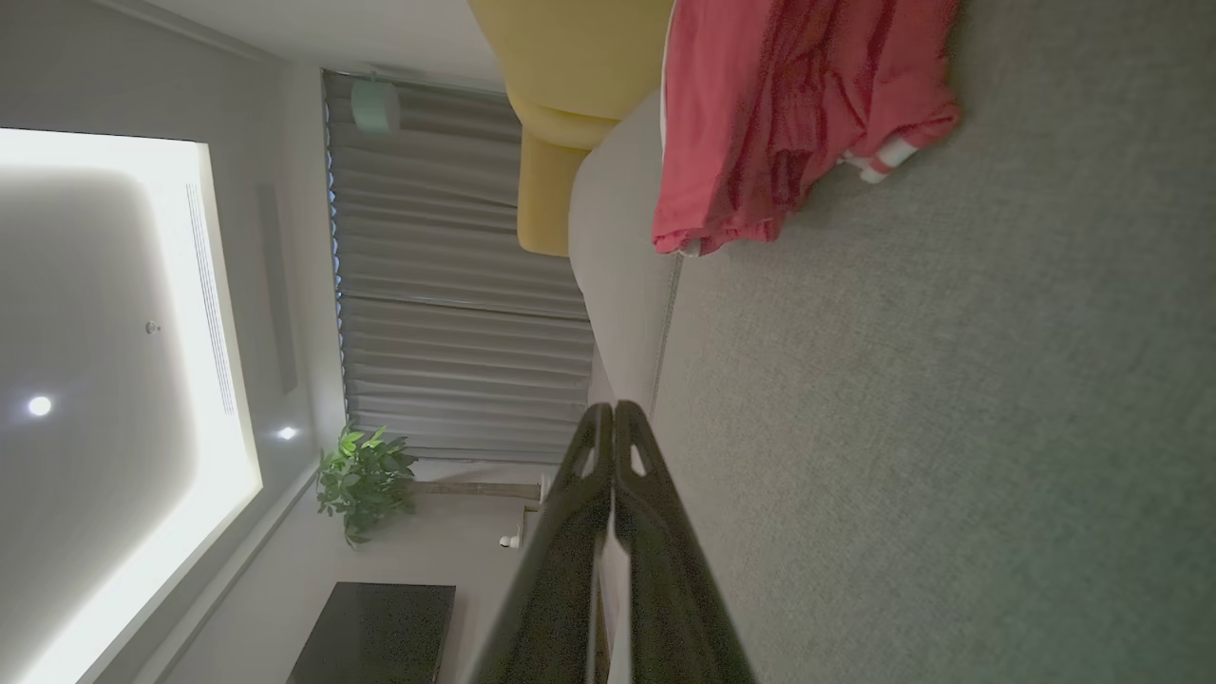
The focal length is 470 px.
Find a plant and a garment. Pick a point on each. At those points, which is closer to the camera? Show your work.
Plant: pixel (365, 473), depth: about 328.6 cm
Garment: pixel (804, 79), depth: about 16.0 cm
Compare the depths: 16.0 < 328.6
Answer: garment
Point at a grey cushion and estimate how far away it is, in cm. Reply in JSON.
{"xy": [627, 276], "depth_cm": 70.8}
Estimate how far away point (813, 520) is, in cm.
18.4
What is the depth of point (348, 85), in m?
3.11
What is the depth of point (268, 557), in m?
3.01
